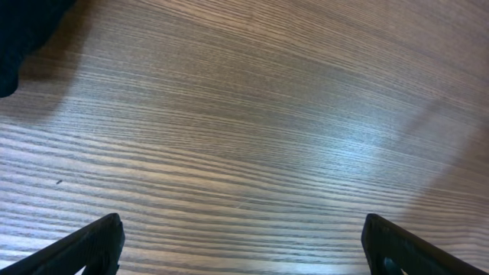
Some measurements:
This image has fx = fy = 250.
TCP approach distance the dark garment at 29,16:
3.9 inches
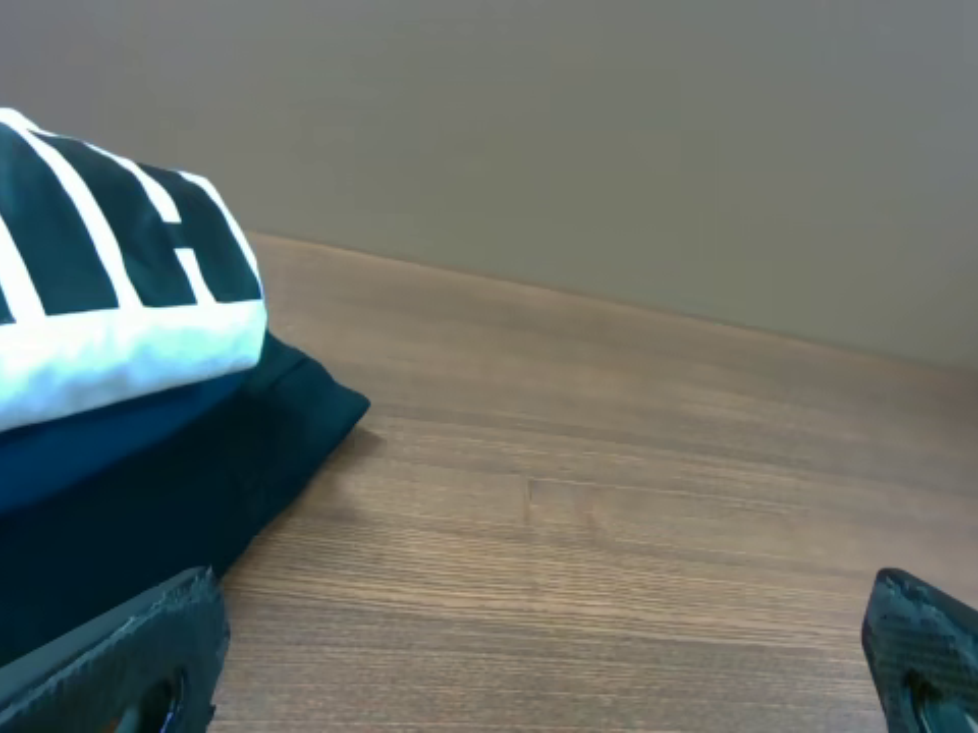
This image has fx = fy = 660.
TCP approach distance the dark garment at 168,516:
5.1 inches
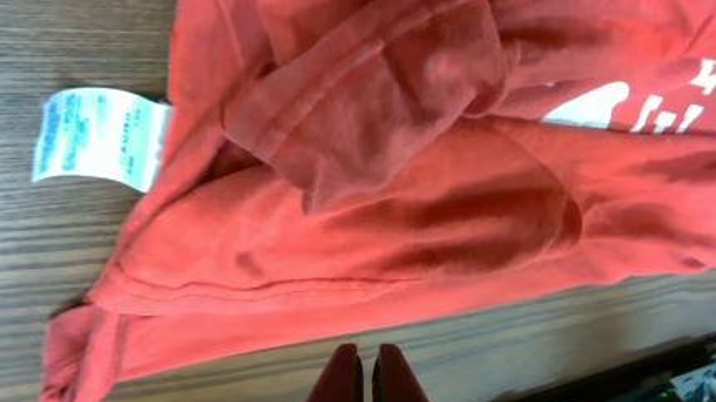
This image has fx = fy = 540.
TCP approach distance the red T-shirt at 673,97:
7.9 inches
